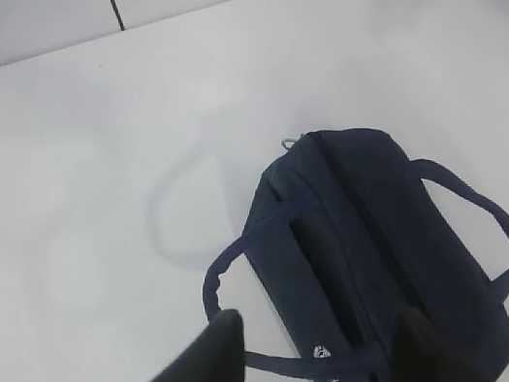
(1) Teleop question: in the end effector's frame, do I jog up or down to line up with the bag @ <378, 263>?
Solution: down
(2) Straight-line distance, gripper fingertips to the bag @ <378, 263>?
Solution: roughly 15.7 centimeters
